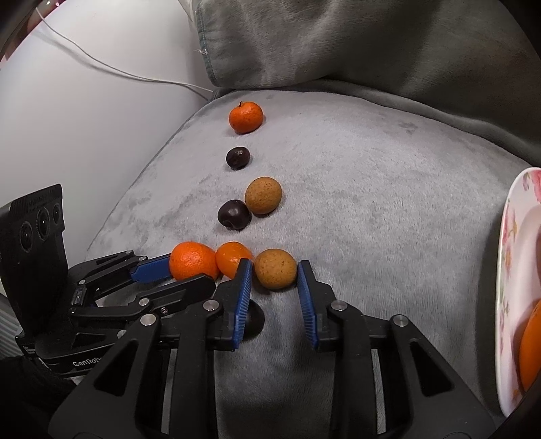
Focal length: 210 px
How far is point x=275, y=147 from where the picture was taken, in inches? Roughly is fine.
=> About 8 inches from the camera.
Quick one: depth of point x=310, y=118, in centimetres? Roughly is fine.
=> 20 centimetres, roughly.
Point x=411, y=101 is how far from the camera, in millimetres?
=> That's 161 millimetres.
